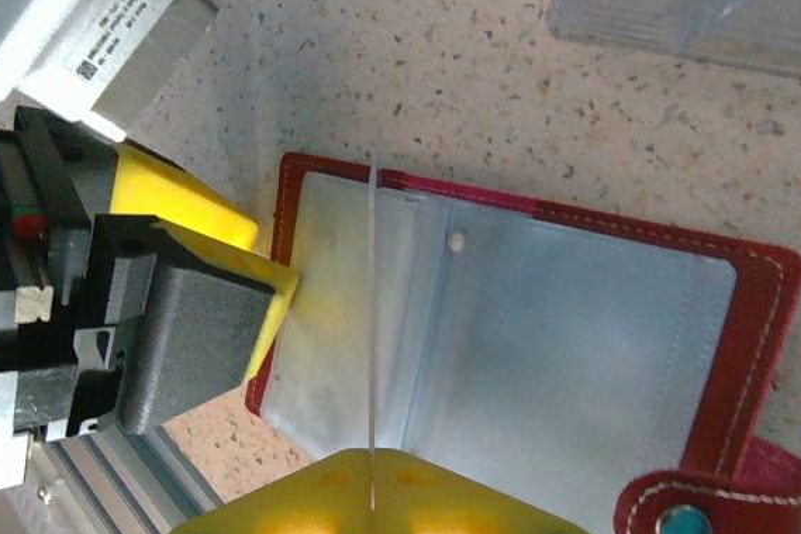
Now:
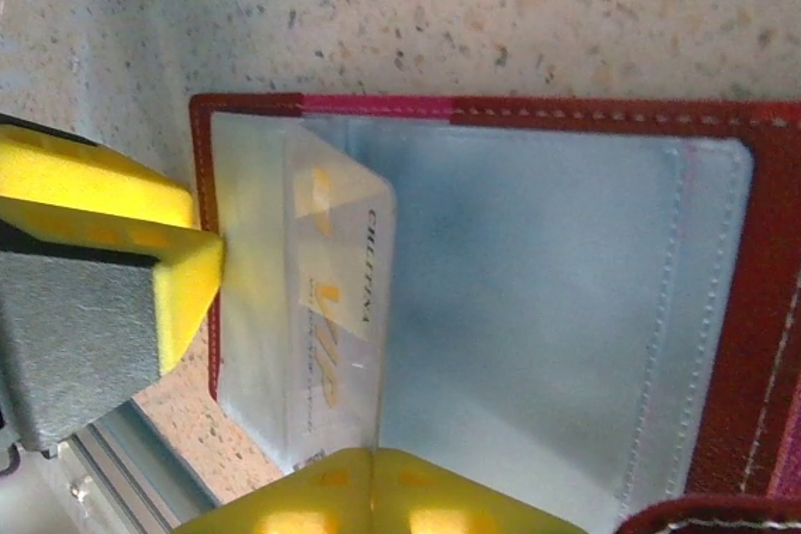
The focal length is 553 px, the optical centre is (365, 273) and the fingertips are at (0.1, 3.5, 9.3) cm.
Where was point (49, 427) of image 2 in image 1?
[153, 414]
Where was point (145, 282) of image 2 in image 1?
[264, 306]
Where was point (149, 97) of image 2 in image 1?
[236, 140]
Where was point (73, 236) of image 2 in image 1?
[222, 261]
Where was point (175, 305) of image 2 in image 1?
[270, 325]
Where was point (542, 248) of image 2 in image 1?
[588, 311]
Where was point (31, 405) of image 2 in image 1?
[148, 393]
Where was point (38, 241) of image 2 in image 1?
[204, 263]
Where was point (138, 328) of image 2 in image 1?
[244, 341]
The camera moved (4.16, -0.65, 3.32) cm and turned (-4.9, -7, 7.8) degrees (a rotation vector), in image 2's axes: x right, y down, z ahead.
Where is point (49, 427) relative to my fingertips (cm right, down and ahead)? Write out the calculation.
Same point in image 1: (153, 414)
Lens distortion: small
Without the rotation = (153, 414) rotated by (4.9, 7, -7.8) degrees = (247, 382)
Shift in x = 247 - 49 = 198 px
Pixels from centre = 247 - 365 = -118 px
Depth = (focal length * move right - pixels from centre * move ahead) / shift = (553 * 4.16 - (-118) * 3.32) / 198 = (2300.48 - (-391.76)) / 198 = 2692.24 / 198 = 13.6 cm
Right of the camera = (x - centre x) * depth / focal length = (49 - 365) * 13.6 / 553 = -7.8 cm
Down from the camera = (y - centre y) * depth / focal length = (427 - 273) * 13.6 / 553 = 3.8 cm
From the fingertips = (right, down, depth) - fingertips = (-7.8, 3.8, 13.6) - (0.1, 3.5, 9.3) = (-7.9, 0.3, 4.3) cm
Between the fingers? no
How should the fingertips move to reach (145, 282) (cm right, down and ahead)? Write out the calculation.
Same point in image 1: (264, 306)
Lens distortion: small
Without the rotation = (264, 306) rotated by (4.9, 7, -7.8) degrees = (335, 267)
Shift in x = 335 - 145 = 190 px
Pixels from centre = 335 - 365 = -30 px
Depth = (focal length * move right - pixels from centre * move ahead) / shift = (553 * 4.16 - (-30) * 3.32) / 190 = (2300.48 - (-99.6)) / 190 = 2400.08 / 190 = 12.6 cm
Right of the camera = (x - centre x) * depth / focal length = (145 - 365) * 12.6 / 553 = -5.0 cm
Down from the camera = (y - centre y) * depth / focal length = (282 - 273) * 12.6 / 553 = 0.2 cm
From the fingertips = (right, down, depth) - fingertips = (-5.0, 0.2, 12.6) - (0.1, 3.5, 9.3) = (-5.1, -3.3, 3.3) cm
Between the fingers? no
